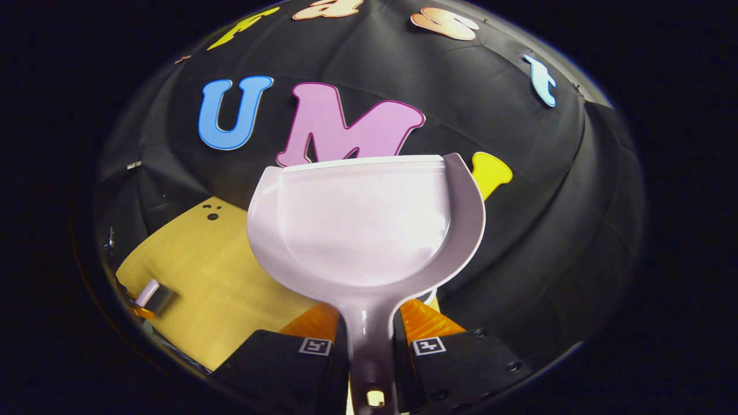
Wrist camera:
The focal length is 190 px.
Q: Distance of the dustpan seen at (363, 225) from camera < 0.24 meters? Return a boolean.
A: true
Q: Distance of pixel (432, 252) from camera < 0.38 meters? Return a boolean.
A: true
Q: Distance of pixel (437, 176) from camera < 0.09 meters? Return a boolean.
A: false
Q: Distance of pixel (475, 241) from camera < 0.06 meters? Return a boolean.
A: false
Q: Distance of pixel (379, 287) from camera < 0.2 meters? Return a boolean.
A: true
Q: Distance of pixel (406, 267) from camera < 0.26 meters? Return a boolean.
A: true
